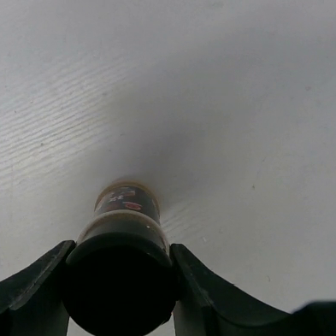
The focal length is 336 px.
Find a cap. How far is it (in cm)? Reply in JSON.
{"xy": [120, 292], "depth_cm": 11.0}
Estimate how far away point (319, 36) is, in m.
0.19
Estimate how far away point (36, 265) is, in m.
0.11
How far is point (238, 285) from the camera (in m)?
0.23
